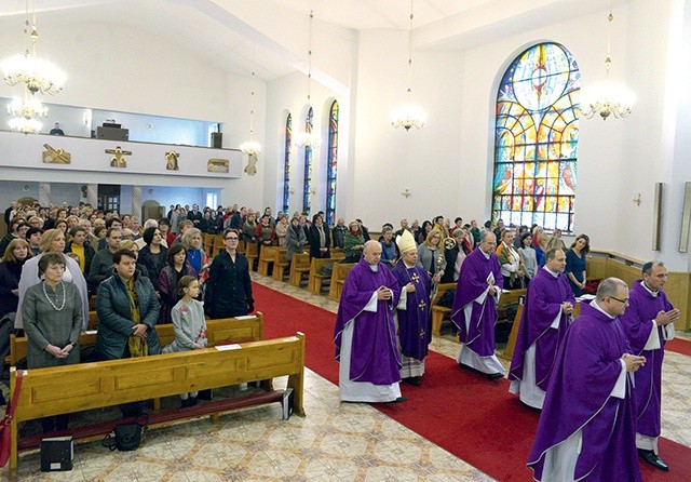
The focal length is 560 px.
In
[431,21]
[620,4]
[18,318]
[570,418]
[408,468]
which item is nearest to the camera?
[570,418]

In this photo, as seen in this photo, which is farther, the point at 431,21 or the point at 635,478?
the point at 431,21

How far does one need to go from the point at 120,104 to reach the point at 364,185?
1153cm

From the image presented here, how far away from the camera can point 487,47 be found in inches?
597

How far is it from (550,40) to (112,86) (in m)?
16.3

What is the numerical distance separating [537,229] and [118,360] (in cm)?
808

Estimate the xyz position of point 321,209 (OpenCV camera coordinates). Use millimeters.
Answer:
(-893, -1171, 20484)

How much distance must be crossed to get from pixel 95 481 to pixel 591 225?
443 inches

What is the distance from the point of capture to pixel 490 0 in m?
13.3

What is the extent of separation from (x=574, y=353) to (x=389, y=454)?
6.24 feet

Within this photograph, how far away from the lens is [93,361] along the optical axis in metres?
4.91

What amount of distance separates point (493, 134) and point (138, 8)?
505 inches

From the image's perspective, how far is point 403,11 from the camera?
1490 centimetres

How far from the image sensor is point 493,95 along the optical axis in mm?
15203

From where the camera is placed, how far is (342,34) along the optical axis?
16109 millimetres

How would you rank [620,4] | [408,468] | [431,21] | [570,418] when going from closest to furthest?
[570,418] → [408,468] → [620,4] → [431,21]

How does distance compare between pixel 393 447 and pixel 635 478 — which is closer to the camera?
pixel 635 478

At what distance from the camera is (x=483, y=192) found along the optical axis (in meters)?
15.4

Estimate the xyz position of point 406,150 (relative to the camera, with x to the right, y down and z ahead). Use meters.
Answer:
(1.75, -2.59, 16.03)

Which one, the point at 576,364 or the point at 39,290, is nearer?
the point at 576,364

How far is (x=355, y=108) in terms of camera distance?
1631 centimetres

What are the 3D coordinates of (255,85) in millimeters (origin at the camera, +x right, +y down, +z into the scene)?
(-3862, -6637, 23875)

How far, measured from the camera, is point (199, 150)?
23.0m
